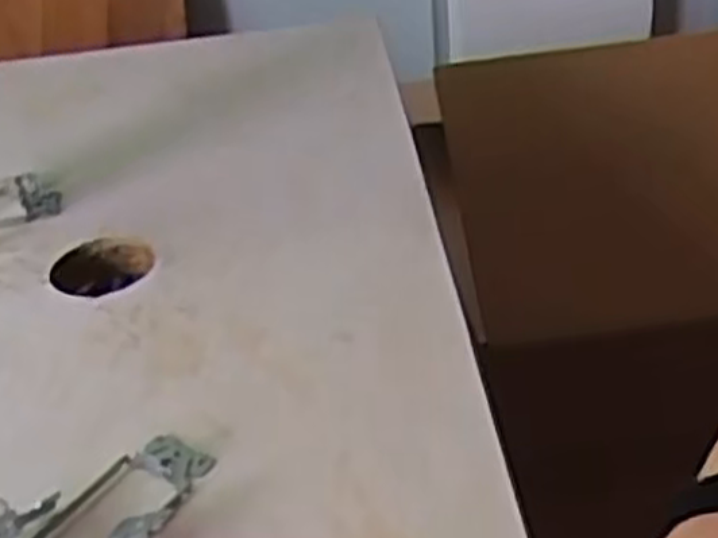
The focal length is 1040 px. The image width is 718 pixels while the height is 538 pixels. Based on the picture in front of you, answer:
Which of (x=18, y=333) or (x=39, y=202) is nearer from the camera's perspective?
(x=18, y=333)

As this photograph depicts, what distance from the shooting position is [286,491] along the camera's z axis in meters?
0.434

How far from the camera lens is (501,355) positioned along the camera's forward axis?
0.952 m

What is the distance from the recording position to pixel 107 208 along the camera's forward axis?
625 millimetres

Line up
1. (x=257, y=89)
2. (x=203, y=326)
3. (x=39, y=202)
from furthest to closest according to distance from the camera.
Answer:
1. (x=257, y=89)
2. (x=39, y=202)
3. (x=203, y=326)

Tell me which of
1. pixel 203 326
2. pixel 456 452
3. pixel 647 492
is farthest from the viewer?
pixel 647 492

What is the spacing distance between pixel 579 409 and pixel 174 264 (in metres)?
0.564

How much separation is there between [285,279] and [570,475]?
624mm

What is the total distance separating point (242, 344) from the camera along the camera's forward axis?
513mm

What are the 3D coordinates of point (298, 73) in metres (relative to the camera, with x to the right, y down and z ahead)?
(-0.044, -0.142, 0.744)

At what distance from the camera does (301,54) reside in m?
0.765

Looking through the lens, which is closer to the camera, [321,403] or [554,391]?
[321,403]

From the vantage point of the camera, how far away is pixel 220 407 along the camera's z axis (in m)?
0.476

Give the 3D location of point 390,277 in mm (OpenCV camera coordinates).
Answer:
(17, 4, 557)

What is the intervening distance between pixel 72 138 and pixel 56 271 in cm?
21.4

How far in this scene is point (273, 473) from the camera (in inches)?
17.36

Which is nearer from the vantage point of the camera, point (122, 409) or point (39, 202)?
point (122, 409)

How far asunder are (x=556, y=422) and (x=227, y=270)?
21.88 inches

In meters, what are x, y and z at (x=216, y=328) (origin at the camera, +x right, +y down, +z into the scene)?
(-0.072, 0.030, 0.525)

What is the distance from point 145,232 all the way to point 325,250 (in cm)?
11.2

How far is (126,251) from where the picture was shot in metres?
0.603

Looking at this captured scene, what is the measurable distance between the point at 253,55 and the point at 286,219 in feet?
0.742

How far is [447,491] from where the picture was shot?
0.430 meters
